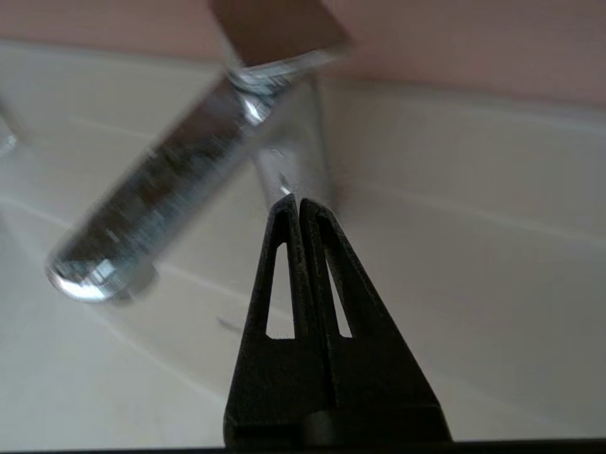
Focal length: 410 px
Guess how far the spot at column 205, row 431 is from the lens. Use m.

Around 0.316m

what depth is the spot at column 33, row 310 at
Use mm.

Around 387mm

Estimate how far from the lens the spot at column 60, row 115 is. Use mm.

Around 411mm

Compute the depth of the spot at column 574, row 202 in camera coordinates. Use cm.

Around 22.5cm

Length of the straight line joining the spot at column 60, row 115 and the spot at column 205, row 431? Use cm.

Around 34.7cm

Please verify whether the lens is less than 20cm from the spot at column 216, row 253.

No

